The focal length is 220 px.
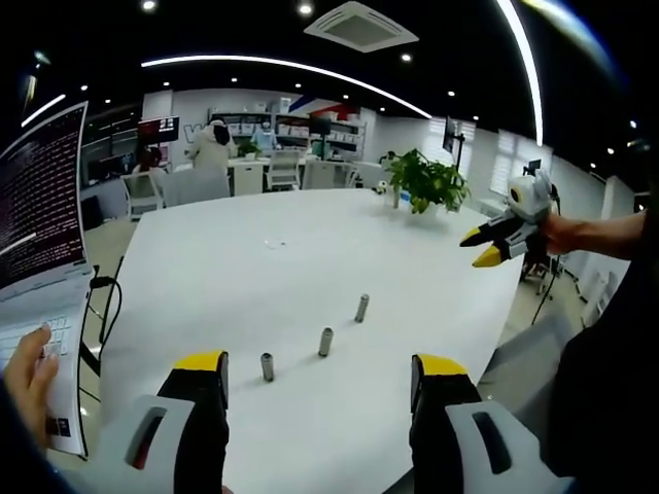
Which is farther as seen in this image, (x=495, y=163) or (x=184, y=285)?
(x=495, y=163)

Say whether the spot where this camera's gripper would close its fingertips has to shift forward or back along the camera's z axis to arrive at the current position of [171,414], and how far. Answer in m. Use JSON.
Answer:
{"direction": "back", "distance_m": 0.074}

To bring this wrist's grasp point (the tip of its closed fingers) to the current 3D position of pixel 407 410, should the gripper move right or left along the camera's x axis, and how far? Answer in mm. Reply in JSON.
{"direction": "right", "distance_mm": 111}

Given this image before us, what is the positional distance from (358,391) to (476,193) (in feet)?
19.083

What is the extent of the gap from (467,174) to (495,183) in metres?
0.800

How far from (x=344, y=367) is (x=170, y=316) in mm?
325

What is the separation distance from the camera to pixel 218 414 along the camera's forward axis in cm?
6.1

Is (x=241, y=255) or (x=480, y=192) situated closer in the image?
(x=241, y=255)

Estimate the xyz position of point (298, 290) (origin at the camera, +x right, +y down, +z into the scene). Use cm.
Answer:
(-5.5, 7.1, 44.7)

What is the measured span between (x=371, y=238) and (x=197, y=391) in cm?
71.6

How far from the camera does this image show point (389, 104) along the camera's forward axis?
5.391 metres

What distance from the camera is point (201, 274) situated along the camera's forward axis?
1.481 ft

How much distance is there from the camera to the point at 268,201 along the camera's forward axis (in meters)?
1.011

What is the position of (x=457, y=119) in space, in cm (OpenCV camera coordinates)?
(361.9, -371.5, 421.8)

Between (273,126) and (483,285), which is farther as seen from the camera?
(273,126)

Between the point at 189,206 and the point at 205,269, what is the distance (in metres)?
0.615

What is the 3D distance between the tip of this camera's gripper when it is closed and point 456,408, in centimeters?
7.6

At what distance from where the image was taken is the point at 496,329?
0.368 m

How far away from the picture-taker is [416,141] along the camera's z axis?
5552 mm

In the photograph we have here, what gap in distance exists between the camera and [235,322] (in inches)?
13.63

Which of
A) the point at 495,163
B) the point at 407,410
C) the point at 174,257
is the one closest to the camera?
the point at 407,410

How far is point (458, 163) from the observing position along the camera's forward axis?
1.891 metres

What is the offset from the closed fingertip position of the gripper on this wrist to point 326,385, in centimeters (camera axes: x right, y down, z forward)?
(0.0, 12.1, 15.1)

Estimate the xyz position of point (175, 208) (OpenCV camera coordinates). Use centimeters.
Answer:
(-71.1, -23.0, 84.8)

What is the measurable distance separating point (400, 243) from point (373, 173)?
116.2 centimetres

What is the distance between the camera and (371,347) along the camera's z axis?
0.333 metres

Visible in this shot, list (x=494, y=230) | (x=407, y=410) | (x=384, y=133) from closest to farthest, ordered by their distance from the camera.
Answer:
1. (x=407, y=410)
2. (x=494, y=230)
3. (x=384, y=133)
